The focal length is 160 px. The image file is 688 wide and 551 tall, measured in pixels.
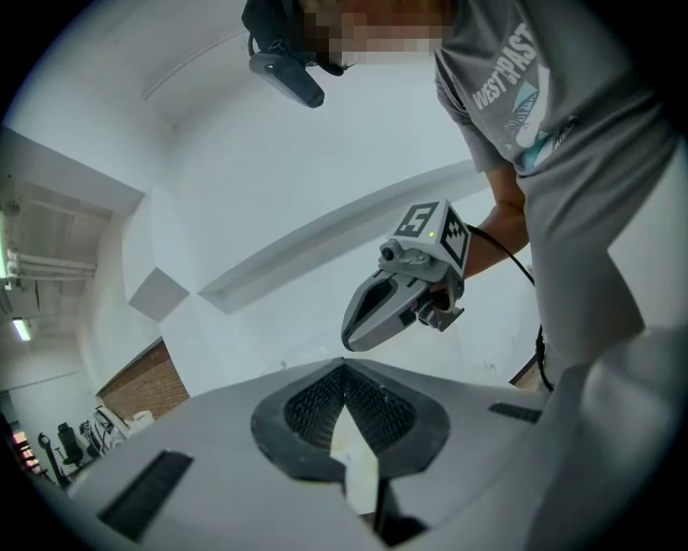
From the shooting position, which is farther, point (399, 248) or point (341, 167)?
point (341, 167)

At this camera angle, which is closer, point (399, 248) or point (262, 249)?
point (399, 248)

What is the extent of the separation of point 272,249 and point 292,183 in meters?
0.278

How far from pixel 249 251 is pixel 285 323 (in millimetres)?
383

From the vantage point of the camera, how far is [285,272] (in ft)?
2.430

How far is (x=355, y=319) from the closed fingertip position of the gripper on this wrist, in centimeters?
7.6

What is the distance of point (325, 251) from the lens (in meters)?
0.727

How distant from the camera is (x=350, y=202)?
1.862 ft

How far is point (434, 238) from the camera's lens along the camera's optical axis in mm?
151

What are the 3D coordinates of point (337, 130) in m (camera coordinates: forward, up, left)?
(0.511, 0.576, 0.030)

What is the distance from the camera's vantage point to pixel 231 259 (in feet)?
1.973

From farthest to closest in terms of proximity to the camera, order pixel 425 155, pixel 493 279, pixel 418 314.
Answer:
1. pixel 493 279
2. pixel 425 155
3. pixel 418 314

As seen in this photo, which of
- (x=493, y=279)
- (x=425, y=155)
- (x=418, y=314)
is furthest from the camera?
(x=493, y=279)

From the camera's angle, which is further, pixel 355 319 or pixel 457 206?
pixel 457 206

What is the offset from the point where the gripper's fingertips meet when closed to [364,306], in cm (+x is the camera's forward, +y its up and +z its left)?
(9.2, 1.6, -1.8)

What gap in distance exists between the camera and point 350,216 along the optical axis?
705 millimetres

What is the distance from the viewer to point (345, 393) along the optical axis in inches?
3.74

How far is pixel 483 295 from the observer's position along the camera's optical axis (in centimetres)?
68.3

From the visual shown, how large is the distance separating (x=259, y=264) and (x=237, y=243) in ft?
0.519

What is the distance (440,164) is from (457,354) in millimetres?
878

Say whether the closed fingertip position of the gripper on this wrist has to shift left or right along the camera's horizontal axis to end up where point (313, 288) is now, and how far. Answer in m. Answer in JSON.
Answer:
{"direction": "left", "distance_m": 0.153}

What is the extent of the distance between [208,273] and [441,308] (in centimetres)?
85.4

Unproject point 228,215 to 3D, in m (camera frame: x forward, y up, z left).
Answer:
(0.590, 0.264, 0.501)

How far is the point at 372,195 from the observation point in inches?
23.17

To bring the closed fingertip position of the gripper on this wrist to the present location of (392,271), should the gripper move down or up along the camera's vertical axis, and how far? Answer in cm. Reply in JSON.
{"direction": "up", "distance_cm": 6.0}

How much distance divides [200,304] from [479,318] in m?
1.406

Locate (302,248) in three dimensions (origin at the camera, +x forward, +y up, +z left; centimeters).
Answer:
(72.6, 13.2, 19.3)
